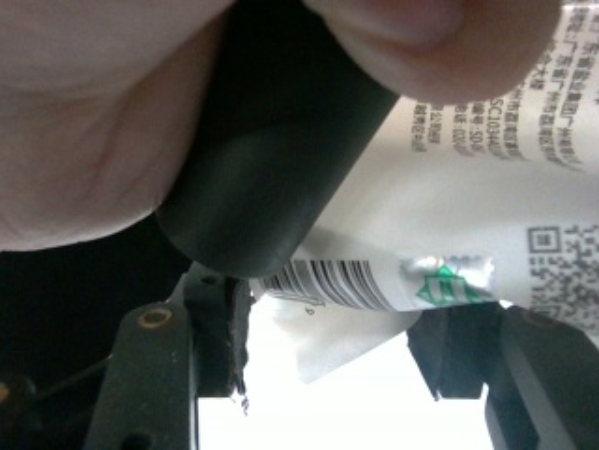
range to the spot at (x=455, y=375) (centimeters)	9
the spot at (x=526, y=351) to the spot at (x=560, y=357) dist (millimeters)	5
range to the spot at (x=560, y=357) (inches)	3
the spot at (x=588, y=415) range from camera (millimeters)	56
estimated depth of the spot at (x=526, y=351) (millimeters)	68
